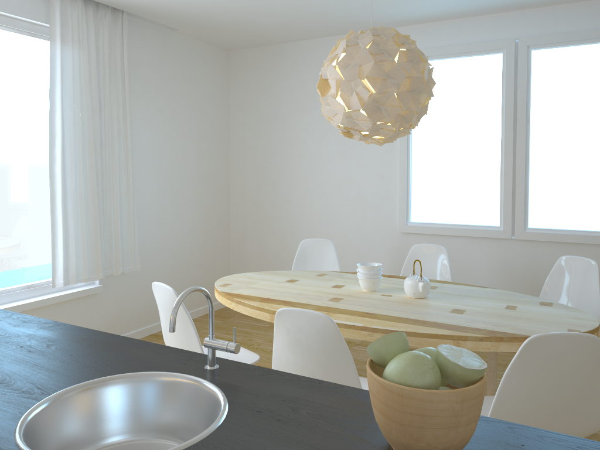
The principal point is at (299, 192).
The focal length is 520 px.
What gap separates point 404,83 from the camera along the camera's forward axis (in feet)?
8.55

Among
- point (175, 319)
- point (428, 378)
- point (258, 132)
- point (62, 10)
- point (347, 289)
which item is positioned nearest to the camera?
point (428, 378)

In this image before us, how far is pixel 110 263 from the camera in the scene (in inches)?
159

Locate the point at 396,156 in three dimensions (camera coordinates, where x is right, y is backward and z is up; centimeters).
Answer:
(86, -461, 32)

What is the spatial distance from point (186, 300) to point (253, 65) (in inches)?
96.3

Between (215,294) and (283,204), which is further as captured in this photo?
(283,204)

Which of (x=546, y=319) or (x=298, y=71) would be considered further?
(x=298, y=71)

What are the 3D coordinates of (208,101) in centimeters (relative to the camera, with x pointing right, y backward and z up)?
(-92, -518, 91)

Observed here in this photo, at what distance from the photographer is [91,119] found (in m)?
3.86

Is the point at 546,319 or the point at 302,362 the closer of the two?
the point at 302,362

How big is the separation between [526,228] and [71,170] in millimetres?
3472

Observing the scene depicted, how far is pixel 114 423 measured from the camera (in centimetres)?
120

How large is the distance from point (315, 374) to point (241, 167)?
3.59 metres

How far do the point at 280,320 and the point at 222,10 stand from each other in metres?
2.86

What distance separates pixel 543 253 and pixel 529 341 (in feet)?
8.51

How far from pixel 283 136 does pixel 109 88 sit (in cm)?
176

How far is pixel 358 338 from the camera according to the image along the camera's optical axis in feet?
7.85

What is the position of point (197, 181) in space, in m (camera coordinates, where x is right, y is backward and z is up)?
(-1.00, -5.06, 0.11)

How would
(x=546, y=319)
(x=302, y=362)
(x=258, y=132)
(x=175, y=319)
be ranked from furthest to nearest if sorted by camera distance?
(x=258, y=132)
(x=546, y=319)
(x=302, y=362)
(x=175, y=319)

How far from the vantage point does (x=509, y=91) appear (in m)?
4.09

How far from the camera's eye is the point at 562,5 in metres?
3.93

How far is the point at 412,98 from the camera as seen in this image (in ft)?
8.70

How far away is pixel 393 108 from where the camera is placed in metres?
2.62
